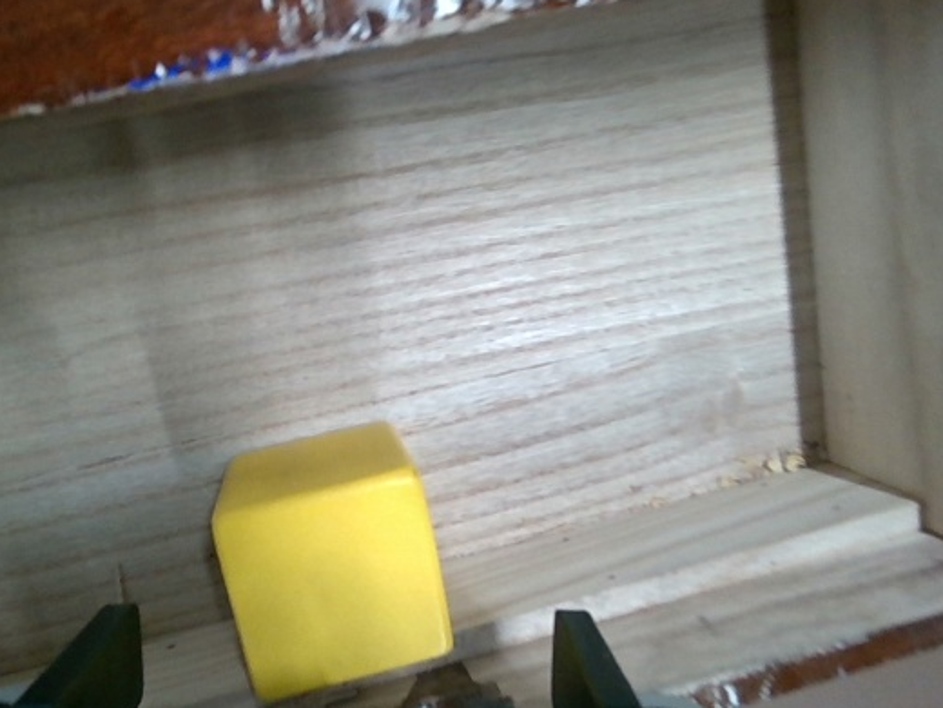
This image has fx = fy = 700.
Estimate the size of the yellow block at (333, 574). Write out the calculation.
Real span ≈ 6.7 cm
Endpoints: (299, 439), (360, 675)
Span in pixels = √((360 − 299)² + (675 − 439)²) = 244 px
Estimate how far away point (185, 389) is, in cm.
20.6
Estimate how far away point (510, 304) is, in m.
0.22
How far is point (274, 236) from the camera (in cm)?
20.3
